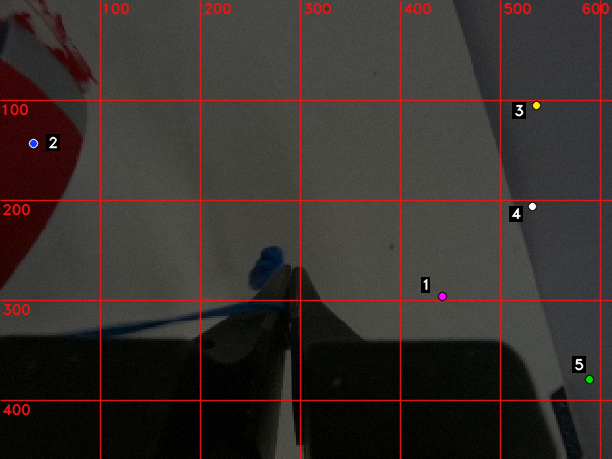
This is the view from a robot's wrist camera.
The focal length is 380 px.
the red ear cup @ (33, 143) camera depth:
3.2 inches
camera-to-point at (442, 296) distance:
18.0 inches
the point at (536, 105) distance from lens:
18.2 inches
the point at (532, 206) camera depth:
19.8 inches
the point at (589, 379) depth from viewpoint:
19.7 inches
